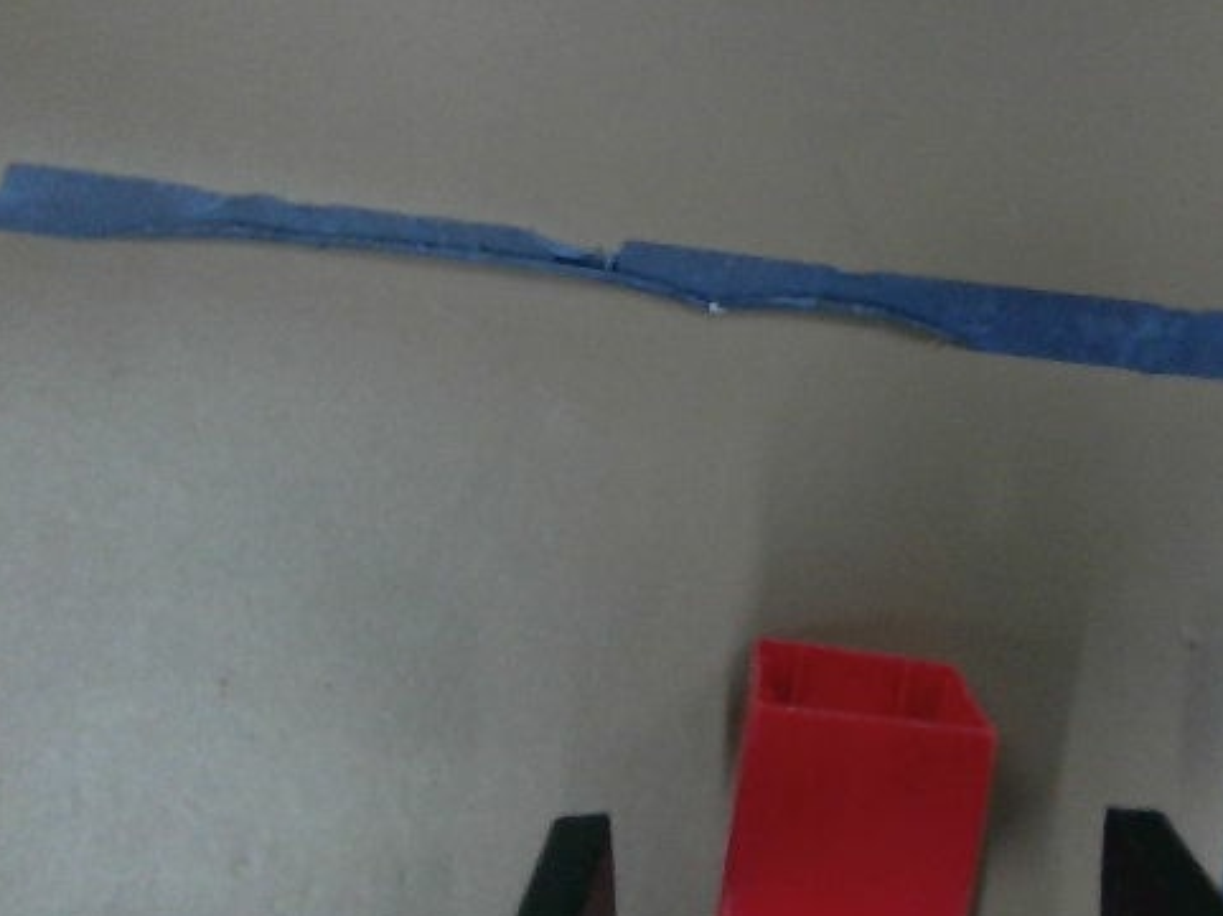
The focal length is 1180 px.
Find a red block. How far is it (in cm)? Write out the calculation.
Pixel: (858, 853)
Opposite edges: (728, 842), (980, 876)
Span in the image = sqrt((980 - 728)^2 + (876 - 842)^2) = 254 px
Real span ≈ 3.2 cm
Depth = focal length * real span / span in the image = 1180 * 3.2 / 254 = 14.9 cm
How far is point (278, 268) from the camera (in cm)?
17.2
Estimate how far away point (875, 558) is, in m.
0.176
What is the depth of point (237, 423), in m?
0.174
